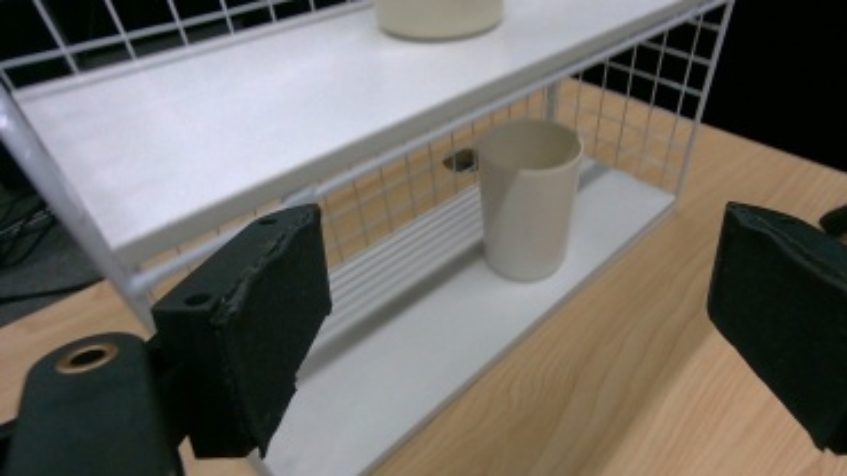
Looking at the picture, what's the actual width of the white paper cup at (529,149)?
6.3 cm
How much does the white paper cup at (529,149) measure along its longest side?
11.9 cm
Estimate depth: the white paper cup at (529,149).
37.3 cm
